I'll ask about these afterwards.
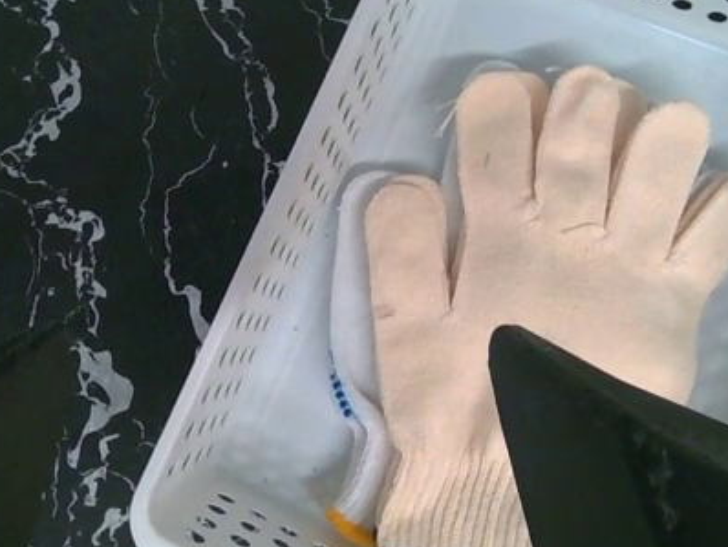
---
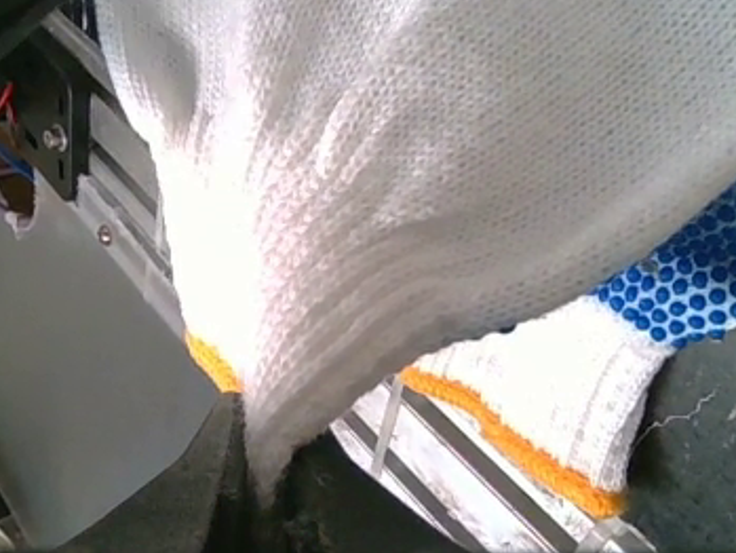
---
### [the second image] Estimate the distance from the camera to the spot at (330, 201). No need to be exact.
approx. 0.11 metres

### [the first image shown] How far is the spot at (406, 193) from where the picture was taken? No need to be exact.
approx. 0.31 metres

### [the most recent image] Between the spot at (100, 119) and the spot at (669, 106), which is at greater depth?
the spot at (100, 119)

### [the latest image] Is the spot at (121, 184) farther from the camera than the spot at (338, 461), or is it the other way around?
the spot at (121, 184)

